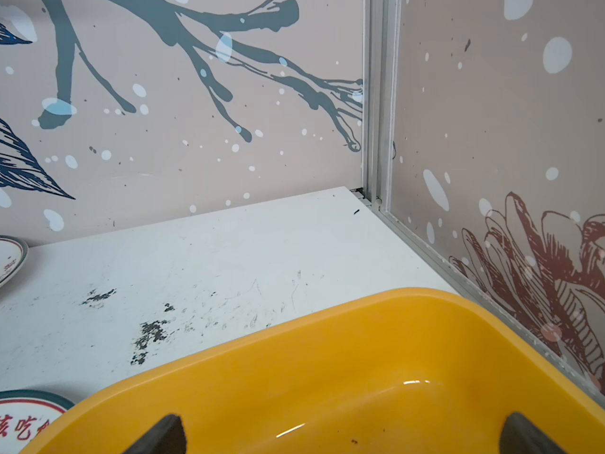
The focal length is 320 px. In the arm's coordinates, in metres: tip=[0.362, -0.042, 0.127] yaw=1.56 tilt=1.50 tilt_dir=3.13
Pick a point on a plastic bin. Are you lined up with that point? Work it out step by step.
Plastic bin: pixel (343, 413)
Spot straight below the gripper: below the image
Error right in the image ≈ 0.000 m
Error up in the image ≈ 0.073 m
Image right, in the arm's axes = (cos(yaw), sin(yaw)) = (cos(1.56), sin(1.56)) = (0.011, 1.000)
Image up, in the arm's axes = (-sin(yaw), cos(yaw)) = (-1.000, 0.011)
Move = error right · image right + error up · image up = 0.000 · (0.011, 1.000) + 0.073 · (-1.000, 0.011) = (-0.073, 0.001) m
New position = tip + move = (0.362, -0.042) + (-0.073, 0.001) = (0.289, -0.041) m
Distance to move = √((-0.073)² + 0.001²) = 0.073 m
Lined up (within 0.02 m)? 0.073 ≥ 0.02, so no
